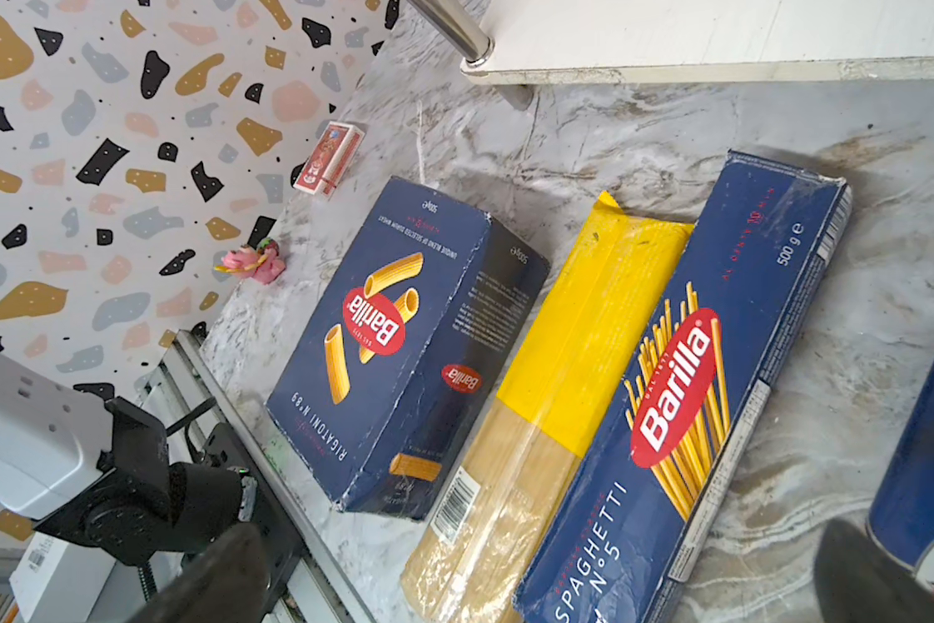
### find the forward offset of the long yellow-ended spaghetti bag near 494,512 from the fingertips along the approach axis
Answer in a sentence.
Along the tool axis, the long yellow-ended spaghetti bag near 494,512 sits beyond the tool tip by 16.5 centimeters.

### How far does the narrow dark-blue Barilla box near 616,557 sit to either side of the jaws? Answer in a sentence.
The off-center distance of the narrow dark-blue Barilla box near 616,557 from the gripper centerline is 3.5 centimeters to the right.

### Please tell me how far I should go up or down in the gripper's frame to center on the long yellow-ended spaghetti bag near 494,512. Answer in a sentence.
In the gripper's frame, the vertical correction needed to align with the long yellow-ended spaghetti bag near 494,512 is 19.8 centimeters down.

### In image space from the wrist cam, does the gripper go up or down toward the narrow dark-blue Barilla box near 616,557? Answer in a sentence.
Aiming the end effector at the narrow dark-blue Barilla box near 616,557 requires, in the camera image, a move down.

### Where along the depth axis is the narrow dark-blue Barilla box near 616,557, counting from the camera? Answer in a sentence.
From the lens, the narrow dark-blue Barilla box near 616,557 is about 26.9 centimeters away.

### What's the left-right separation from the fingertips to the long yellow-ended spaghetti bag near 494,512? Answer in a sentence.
For the fingers to line up with the long yellow-ended spaghetti bag near 494,512, the hand should shift 2.9 centimeters to the left.

